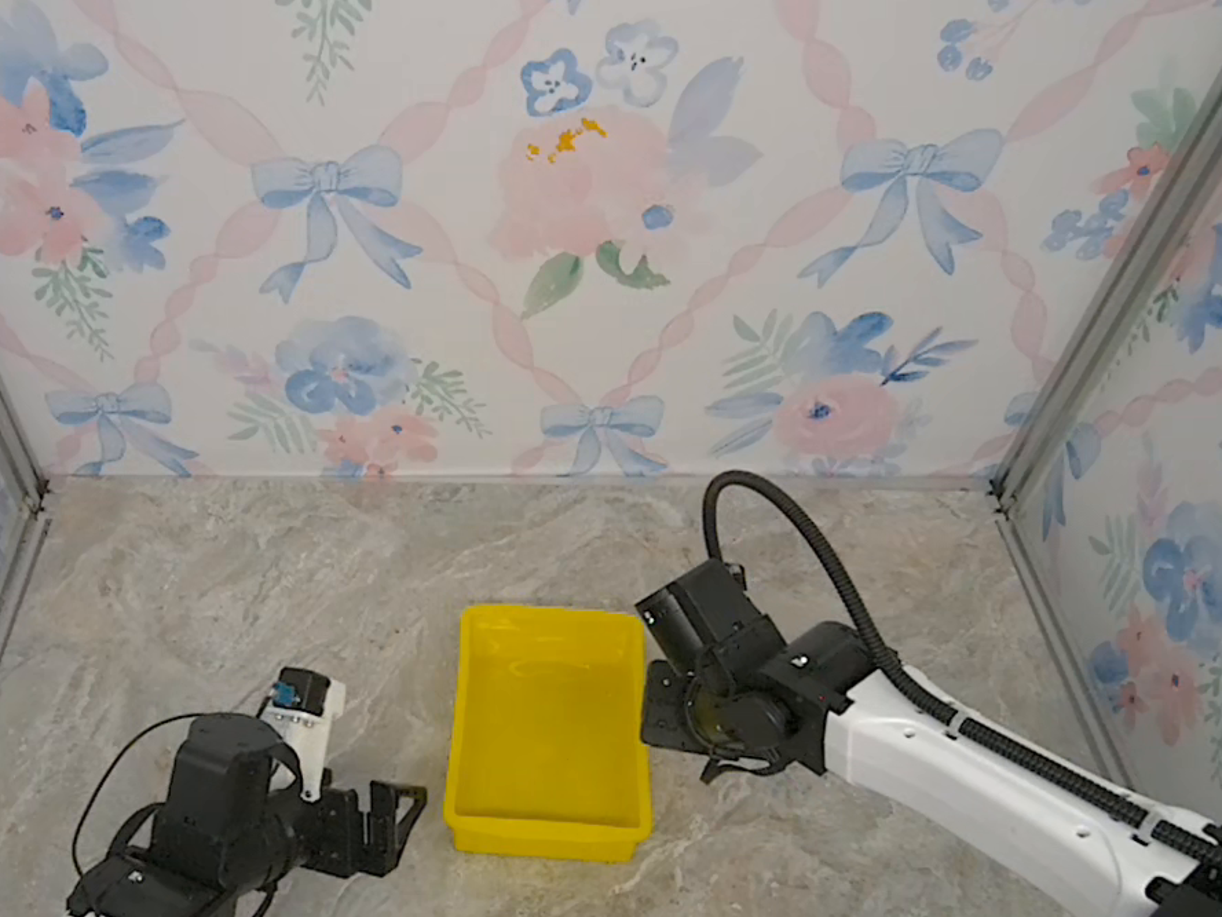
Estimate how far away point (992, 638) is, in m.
1.085
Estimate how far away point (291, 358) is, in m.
1.130
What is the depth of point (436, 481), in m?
1.233
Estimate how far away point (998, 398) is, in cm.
117.1
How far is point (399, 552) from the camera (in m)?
1.163
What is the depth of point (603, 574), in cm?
114.2
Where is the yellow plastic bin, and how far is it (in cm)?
(548, 764), 99.4 cm
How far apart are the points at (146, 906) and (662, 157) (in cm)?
77.6
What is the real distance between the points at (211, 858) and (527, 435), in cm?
70.7
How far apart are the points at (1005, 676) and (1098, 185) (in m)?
0.481
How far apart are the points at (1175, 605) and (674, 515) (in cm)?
49.6
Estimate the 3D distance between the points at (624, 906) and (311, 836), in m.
0.323
